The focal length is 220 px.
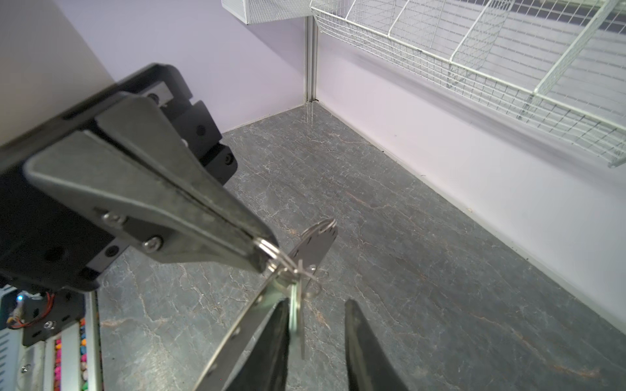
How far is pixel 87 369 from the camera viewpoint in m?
0.320

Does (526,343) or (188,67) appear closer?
(526,343)

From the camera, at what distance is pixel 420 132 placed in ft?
1.910

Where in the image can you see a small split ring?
[271,250]

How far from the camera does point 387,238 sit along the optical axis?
0.471 metres

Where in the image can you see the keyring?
(299, 272)

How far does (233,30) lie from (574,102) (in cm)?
75.0

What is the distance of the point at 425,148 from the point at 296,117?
42.4cm

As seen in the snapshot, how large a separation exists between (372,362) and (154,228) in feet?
0.337

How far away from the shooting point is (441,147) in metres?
0.550

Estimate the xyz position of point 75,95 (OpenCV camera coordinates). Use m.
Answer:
(-0.104, -0.037, 0.095)

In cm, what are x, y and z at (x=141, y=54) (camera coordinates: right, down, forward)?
(-42.6, -30.4, 53.4)

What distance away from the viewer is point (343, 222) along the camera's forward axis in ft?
1.623

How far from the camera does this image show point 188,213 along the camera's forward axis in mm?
73

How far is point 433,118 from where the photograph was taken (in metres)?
0.540

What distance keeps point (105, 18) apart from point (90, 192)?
0.652m

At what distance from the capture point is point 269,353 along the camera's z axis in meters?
0.065

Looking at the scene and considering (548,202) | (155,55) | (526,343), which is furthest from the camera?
(155,55)

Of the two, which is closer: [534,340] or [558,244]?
[534,340]
